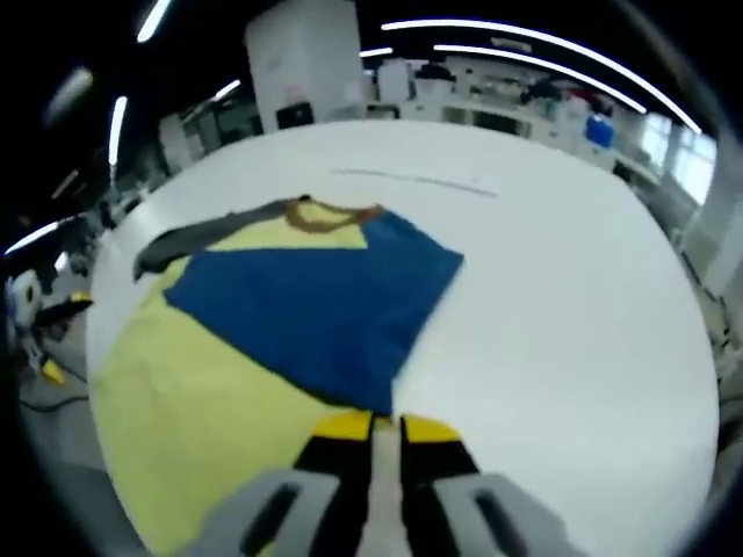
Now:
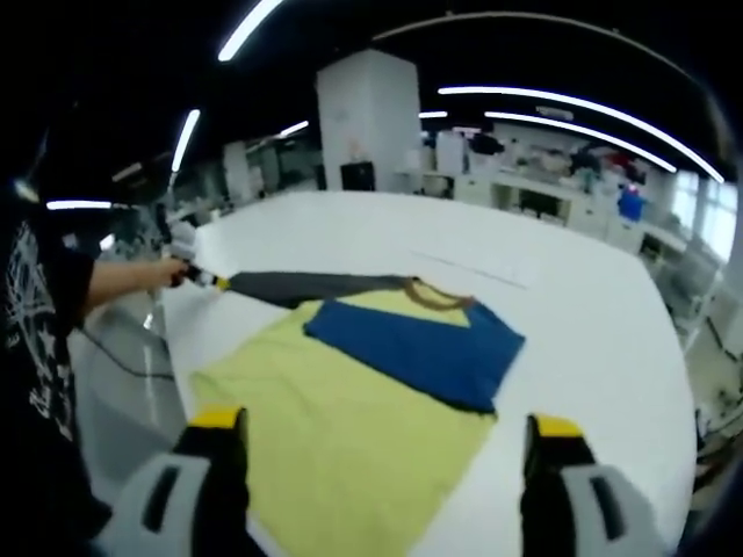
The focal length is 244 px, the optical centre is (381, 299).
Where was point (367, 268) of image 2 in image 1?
[263, 198]
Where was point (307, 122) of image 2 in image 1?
[239, 80]
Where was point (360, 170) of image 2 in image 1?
[297, 112]
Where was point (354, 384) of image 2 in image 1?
[201, 377]
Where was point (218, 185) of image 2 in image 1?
[158, 163]
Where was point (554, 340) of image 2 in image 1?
[547, 262]
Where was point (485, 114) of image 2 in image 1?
[434, 47]
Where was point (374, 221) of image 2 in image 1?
[293, 149]
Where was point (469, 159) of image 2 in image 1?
[415, 86]
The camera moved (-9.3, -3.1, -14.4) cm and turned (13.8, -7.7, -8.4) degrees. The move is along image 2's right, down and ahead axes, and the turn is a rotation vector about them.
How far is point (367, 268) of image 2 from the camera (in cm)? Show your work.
Match in image 1: (263, 198)
Lens distortion: too large to triangulate
Estimated depth: about 53.7 cm
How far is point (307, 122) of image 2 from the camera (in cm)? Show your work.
Match in image 1: (239, 80)
Lens distortion: too large to triangulate
Estimated depth: about 407.5 cm
